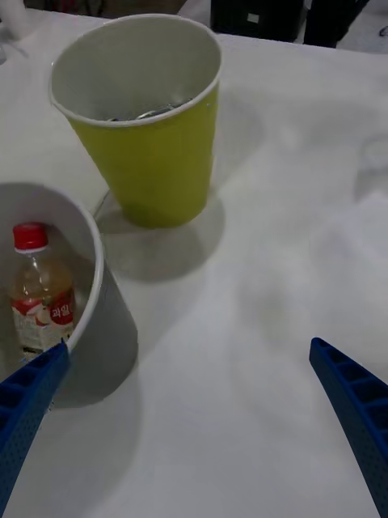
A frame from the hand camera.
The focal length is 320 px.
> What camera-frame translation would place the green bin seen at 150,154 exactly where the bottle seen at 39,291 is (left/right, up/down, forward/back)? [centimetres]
11.6 centimeters left, 15.5 centimeters down and 2.7 centimeters back
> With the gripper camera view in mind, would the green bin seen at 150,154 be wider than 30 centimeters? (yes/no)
no
